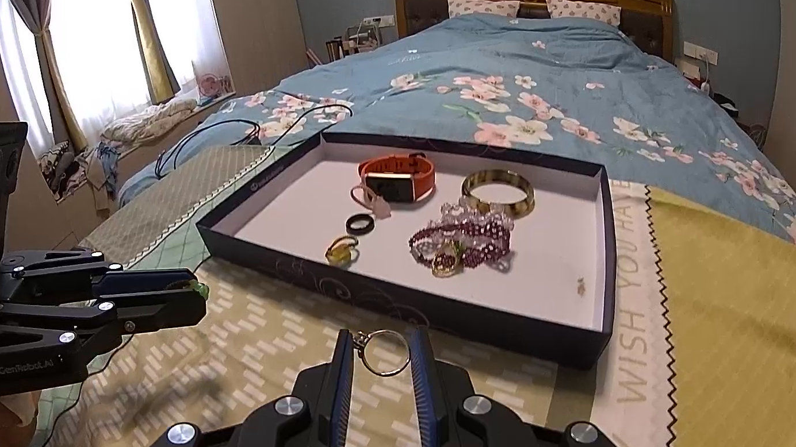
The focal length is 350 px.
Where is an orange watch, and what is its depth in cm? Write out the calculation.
Location: (401, 178)
Endpoints: (362, 181), (435, 176)
Span in the image = √((435 − 362)² + (181 − 176)²) = 73 px
Physical span ≈ 6.1 cm
Depth = focal length × physical span ÷ span in the image = 350 × 6.1 ÷ 73 = 29.2 cm
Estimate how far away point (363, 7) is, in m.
2.180
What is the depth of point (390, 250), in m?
0.254
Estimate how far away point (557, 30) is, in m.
1.369
